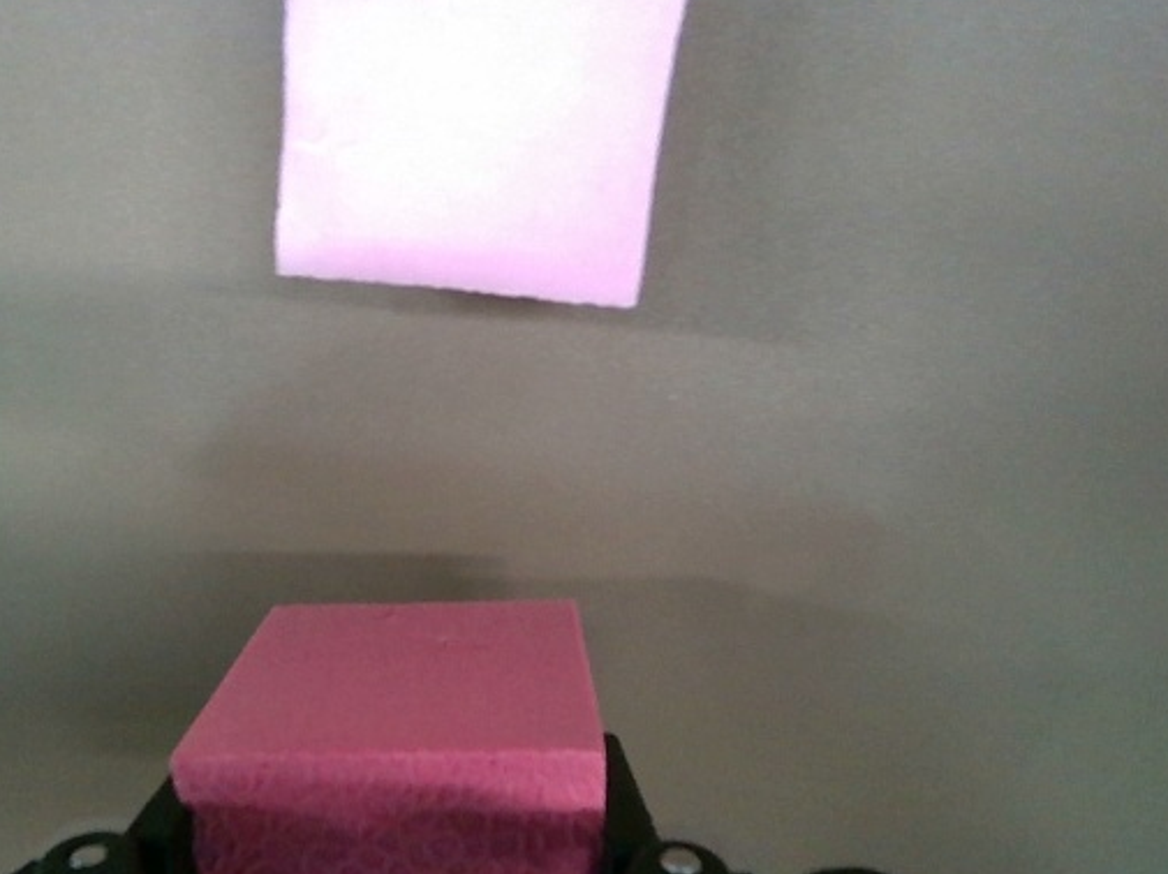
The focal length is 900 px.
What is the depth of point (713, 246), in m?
0.189
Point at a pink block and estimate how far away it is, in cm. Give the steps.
Position in the image: (484, 40)
Endpoints: (288, 92), (665, 100)
Apparent size = √((665 - 288)² + (100 - 92)²) = 377 px
Actual size ≈ 5.5 cm
Distance = focal length × actual size / apparent size = 900 × 5.5 / 377 = 13.1 cm
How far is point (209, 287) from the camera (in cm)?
20.7
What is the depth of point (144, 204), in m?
0.202
